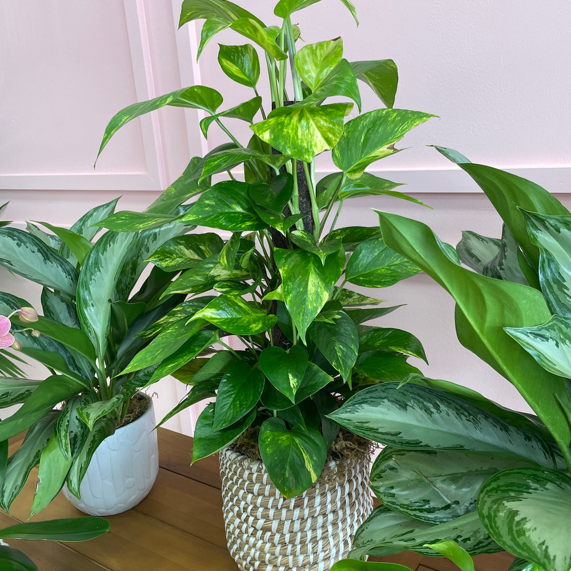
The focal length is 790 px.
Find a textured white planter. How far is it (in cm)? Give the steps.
Pixel: (120, 469)
Opposite edges: (88, 513), (153, 413)
Span in the image = sqrt((153 - 88)**2 + (513 - 413)**2) = 119 px
Physical span ~ 19.8 cm
Distance from the camera = focal length * physical span / span in the image = 790 * 19.8 / 119 = 131.4 cm
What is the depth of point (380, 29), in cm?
134.5
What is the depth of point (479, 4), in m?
1.24
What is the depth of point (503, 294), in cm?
76.9
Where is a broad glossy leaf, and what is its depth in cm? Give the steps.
Pixel: (434, 423)
Opposite edges: (344, 405), (549, 449)
Span in the image = sqrt((549 - 344)**2 + (449 - 405)**2) = 210 px
Physical span ~ 23.6 cm
Distance from the camera = focal length * physical span / span in the image = 790 * 23.6 / 210 = 88.8 cm
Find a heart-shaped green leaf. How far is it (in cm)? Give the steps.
Pixel: (292, 455)
Opposite edges: (270, 418), (309, 487)
Span in the image = sqrt((309 - 270)**2 + (487 - 418)**2) = 79 px
Physical span ~ 10.1 cm
Distance from the camera = focal length * physical span / span in the image = 790 * 10.1 / 79 = 101.0 cm
